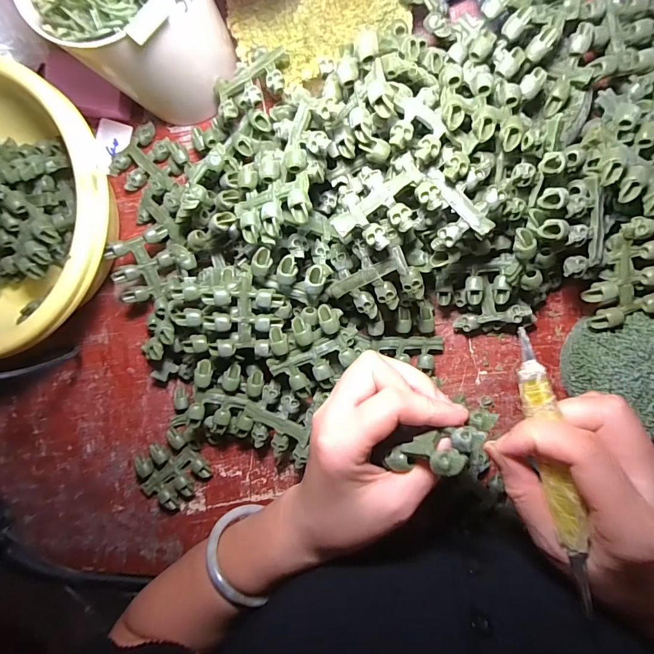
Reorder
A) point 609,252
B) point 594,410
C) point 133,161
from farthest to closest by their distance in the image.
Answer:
point 133,161 → point 609,252 → point 594,410

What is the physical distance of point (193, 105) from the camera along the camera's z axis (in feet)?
1.11

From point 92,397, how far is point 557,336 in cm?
41.6

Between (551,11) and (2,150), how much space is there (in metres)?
0.45

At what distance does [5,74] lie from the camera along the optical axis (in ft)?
0.93

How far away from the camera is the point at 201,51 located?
0.29 metres

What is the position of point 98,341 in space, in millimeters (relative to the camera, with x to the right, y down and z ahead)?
(-216, 14, 370)

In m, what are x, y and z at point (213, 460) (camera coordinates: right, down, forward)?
(-0.103, 0.122, 0.355)

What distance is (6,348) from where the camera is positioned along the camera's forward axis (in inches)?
11.54

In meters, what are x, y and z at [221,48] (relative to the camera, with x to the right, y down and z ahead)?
(-0.084, -0.223, 0.313)

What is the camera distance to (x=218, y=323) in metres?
0.28

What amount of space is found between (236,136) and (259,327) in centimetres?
15.1

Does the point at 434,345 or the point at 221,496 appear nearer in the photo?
the point at 434,345

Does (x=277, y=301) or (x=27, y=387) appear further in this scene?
(x=27, y=387)

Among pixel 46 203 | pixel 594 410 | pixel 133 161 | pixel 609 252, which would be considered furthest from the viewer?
pixel 133 161

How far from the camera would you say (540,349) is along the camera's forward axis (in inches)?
12.44

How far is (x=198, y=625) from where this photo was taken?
0.901ft

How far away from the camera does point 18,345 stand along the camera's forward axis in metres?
0.29

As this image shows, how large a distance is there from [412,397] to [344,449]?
4.7 centimetres

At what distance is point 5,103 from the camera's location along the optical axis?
0.32 meters

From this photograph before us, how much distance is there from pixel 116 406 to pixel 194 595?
0.18m

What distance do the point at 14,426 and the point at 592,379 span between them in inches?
20.23
